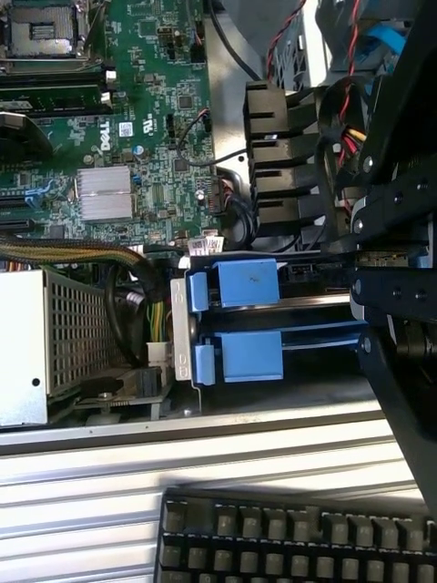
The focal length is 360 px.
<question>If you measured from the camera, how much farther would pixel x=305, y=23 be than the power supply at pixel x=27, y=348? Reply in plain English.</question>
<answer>The gap is 3.8 in.</answer>
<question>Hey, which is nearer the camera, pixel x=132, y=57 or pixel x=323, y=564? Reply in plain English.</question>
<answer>It's pixel x=323, y=564.</answer>
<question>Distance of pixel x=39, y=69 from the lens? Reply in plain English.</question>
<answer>Estimated at 12.2 in.</answer>
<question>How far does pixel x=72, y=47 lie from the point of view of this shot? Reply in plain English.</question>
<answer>Close to 12.3 in.</answer>
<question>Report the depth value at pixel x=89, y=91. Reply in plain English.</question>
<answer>Depth: 11.2 in.</answer>
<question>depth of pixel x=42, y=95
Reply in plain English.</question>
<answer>The camera is 11.3 in from pixel x=42, y=95.</answer>
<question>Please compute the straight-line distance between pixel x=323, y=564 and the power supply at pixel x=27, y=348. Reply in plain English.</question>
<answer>The distance is about 10.6 in.</answer>
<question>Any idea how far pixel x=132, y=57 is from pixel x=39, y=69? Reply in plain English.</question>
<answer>Just about 3.2 in.</answer>
